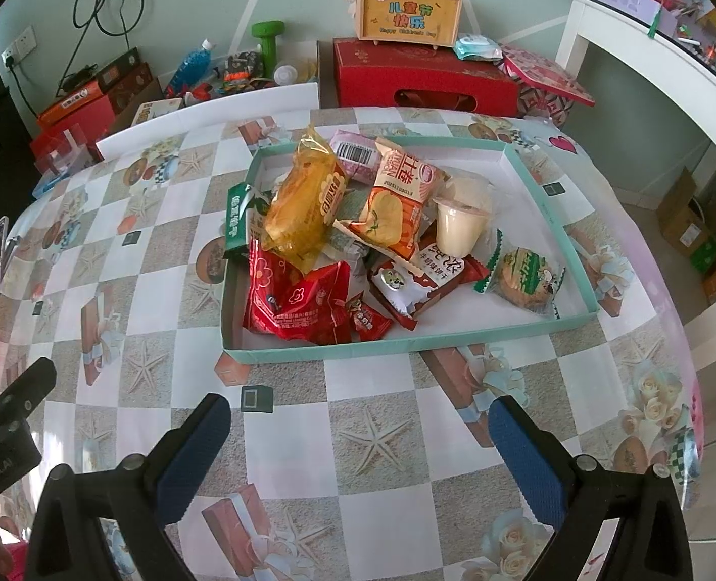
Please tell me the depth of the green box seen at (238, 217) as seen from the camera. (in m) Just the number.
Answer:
0.227
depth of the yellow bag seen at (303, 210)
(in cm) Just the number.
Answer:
20.3
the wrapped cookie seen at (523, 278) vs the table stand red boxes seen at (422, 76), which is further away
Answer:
table stand red boxes
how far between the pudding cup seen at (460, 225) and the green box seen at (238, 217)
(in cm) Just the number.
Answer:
16.6
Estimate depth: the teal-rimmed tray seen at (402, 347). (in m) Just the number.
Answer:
0.208
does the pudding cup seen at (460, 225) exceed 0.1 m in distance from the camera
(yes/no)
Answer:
Yes.
